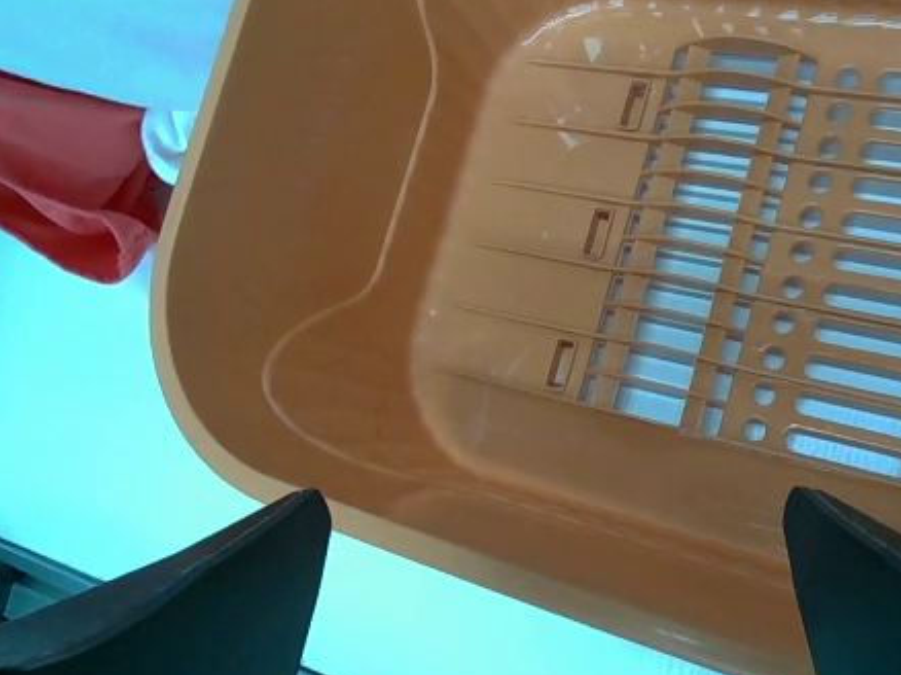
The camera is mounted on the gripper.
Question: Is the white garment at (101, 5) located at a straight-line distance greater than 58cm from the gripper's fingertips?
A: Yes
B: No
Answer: B

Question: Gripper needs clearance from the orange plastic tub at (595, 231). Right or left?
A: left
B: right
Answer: A

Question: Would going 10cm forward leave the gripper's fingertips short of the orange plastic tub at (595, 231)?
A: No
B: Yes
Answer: B

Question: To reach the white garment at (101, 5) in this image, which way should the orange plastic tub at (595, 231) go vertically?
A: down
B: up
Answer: B

